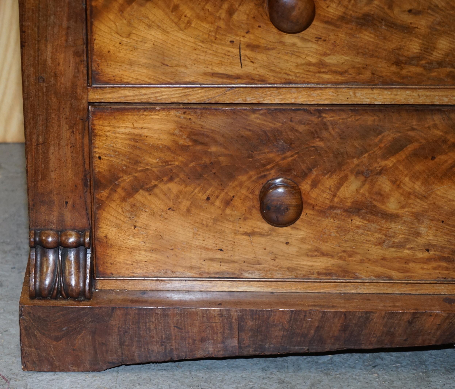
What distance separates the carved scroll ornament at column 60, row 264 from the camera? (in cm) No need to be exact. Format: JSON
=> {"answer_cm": 97}
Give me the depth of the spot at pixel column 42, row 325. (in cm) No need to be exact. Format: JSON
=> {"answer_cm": 97}
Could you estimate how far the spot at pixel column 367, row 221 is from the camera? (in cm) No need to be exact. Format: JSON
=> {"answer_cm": 97}
